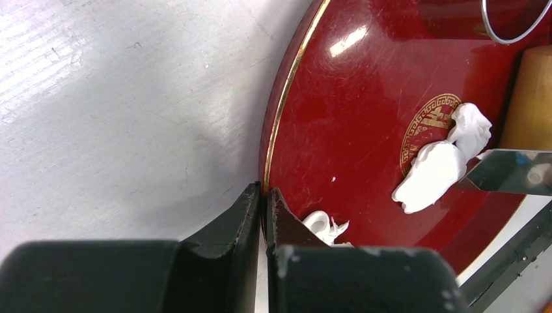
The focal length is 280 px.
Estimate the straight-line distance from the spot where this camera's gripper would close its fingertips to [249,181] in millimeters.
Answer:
11

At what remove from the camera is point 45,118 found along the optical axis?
10.2 cm

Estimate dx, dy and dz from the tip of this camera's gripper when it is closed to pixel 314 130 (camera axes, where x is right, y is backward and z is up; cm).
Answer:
(2.7, -0.4, 3.3)

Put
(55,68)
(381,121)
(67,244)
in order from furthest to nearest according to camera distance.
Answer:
(381,121), (55,68), (67,244)

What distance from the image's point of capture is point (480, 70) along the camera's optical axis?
0.665ft

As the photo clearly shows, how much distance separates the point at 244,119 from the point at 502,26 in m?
0.155

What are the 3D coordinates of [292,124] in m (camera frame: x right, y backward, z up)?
(0.009, -0.146, 0.018)

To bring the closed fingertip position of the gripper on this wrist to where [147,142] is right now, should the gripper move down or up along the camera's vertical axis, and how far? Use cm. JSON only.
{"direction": "up", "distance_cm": 2.4}

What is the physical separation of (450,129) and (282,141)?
14.7cm

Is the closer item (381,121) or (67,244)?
(67,244)

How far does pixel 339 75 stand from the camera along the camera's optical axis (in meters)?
0.148

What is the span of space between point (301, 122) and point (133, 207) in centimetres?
9.2

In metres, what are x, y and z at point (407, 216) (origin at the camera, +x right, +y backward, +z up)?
(0.109, -0.230, -0.046)

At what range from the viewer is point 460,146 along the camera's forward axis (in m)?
0.219

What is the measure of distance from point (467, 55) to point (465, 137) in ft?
0.204

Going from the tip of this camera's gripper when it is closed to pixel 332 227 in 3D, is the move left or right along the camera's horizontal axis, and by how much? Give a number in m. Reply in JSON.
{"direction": "right", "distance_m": 0.044}

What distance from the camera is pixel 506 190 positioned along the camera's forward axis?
209 millimetres

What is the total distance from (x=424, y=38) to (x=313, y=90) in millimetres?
81

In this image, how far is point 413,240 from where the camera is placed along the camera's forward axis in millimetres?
247

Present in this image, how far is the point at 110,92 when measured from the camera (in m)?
0.109

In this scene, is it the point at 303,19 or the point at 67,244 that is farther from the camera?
the point at 303,19

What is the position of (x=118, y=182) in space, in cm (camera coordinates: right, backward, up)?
(-6.8, -12.2, -1.0)

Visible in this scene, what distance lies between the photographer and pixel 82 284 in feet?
0.100

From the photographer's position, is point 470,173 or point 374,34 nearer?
point 374,34

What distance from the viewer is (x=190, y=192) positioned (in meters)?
0.140

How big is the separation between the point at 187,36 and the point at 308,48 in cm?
5.6

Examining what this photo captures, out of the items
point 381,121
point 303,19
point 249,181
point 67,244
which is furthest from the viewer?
point 381,121
